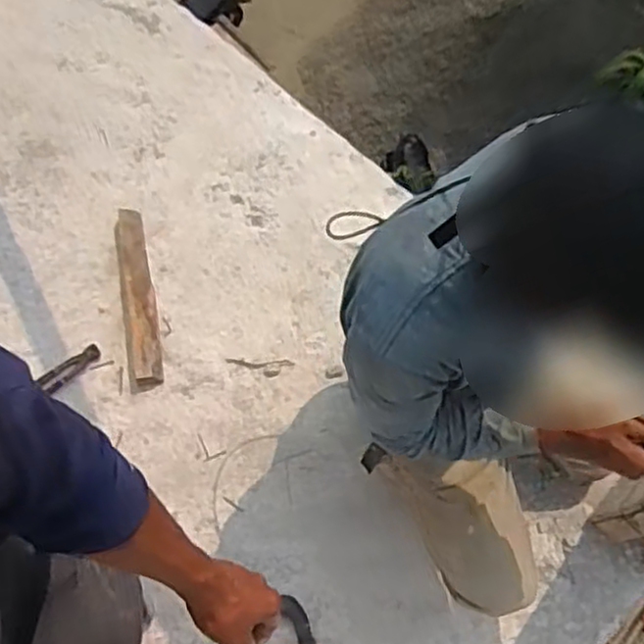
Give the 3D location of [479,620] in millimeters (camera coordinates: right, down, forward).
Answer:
(322, 603, 1404)

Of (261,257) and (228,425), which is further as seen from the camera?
(261,257)

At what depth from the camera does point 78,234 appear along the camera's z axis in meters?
1.691

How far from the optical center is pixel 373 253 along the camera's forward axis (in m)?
0.893

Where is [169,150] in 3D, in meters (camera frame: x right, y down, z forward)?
(-0.366, -0.394, 1.801)

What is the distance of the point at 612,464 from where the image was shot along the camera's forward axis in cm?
94.4

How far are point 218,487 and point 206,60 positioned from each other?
1.059m

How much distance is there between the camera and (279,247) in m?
1.678

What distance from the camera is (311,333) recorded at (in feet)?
5.268

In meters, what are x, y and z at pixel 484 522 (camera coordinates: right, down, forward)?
(0.265, 0.328, 1.160)

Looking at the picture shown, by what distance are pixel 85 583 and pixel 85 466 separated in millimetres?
371

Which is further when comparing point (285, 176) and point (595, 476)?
point (285, 176)

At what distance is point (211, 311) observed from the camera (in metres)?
1.627

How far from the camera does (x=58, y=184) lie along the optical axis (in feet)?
5.719

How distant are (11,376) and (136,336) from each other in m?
1.225

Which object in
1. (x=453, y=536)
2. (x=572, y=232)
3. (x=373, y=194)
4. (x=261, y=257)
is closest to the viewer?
(x=572, y=232)

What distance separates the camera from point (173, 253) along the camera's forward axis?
1.672 meters

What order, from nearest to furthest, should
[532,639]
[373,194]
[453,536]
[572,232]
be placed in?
[572,232], [453,536], [532,639], [373,194]

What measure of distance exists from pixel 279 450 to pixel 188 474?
19.8 centimetres

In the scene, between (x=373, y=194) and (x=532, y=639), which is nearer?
(x=532, y=639)

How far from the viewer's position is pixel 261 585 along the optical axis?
2.087ft

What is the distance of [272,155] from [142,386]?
0.646m

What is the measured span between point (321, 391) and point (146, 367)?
37.5 cm
